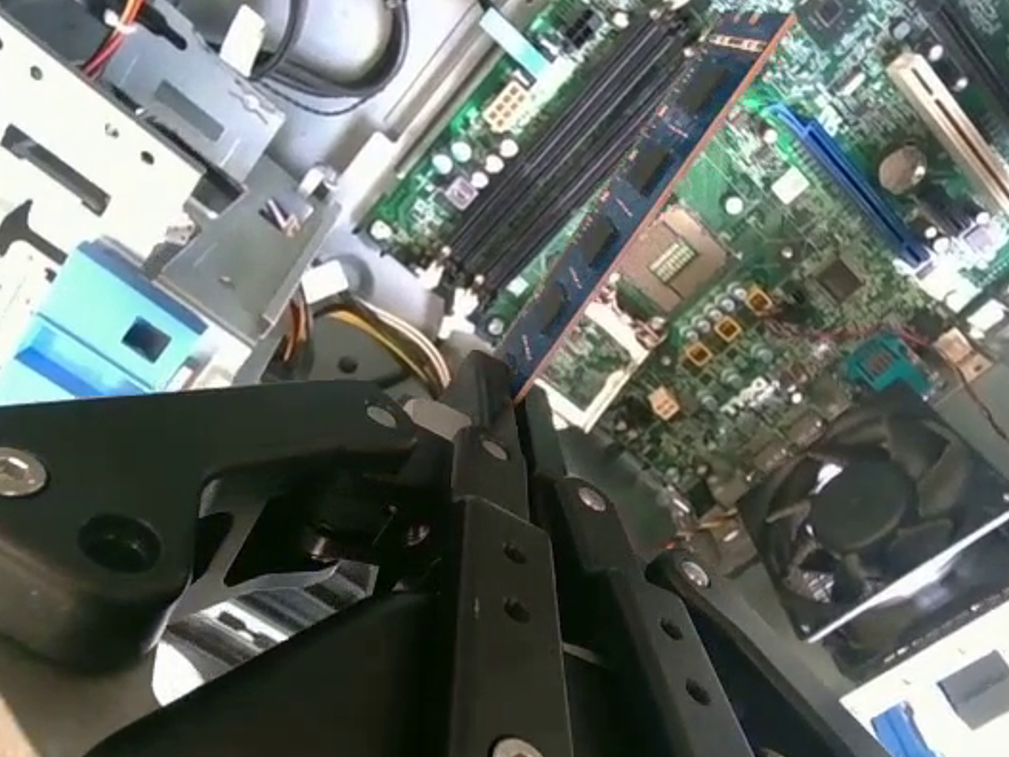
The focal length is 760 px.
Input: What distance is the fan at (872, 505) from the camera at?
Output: It's roughly 302 millimetres from the lens.
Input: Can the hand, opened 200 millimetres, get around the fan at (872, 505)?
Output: yes
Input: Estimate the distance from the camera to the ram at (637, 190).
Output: It's 153 millimetres away.
